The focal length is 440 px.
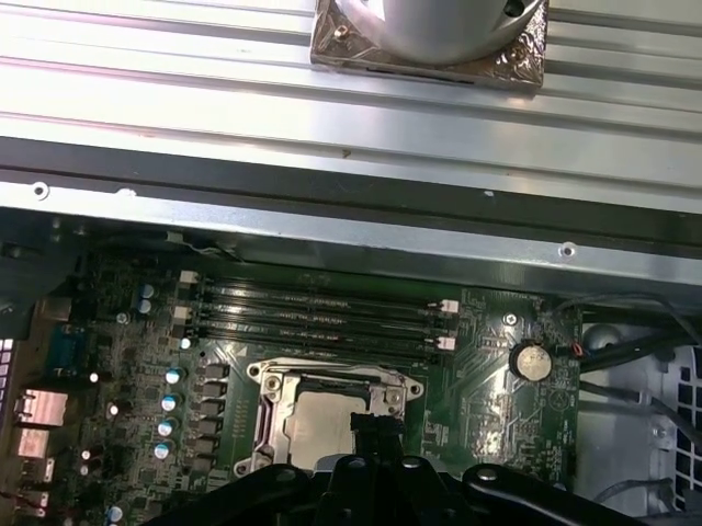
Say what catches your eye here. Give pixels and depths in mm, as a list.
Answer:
- cpu (315,423): 247 mm

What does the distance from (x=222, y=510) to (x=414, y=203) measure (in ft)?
0.278

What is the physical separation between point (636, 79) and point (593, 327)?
0.595 feet

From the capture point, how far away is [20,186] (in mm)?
115

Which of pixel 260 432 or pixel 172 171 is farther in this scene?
pixel 260 432

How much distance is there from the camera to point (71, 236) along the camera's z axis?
8.36 inches

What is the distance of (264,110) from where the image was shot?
0.304 metres

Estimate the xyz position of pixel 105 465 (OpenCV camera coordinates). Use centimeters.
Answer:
(-13.9, 11.2, 24.3)

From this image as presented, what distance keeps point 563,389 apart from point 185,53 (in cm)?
33.7

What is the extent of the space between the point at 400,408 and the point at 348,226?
0.552 ft

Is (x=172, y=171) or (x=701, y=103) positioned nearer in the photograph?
(x=172, y=171)

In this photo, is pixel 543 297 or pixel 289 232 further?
pixel 543 297

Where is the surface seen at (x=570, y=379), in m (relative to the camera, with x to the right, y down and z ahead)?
(0.132, 0.067, 0.258)

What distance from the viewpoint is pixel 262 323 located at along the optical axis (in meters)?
0.260

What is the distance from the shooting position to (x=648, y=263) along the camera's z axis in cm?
11.3

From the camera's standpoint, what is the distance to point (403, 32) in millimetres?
280

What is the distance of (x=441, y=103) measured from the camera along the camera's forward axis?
305 millimetres

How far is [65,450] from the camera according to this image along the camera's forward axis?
9.55 inches
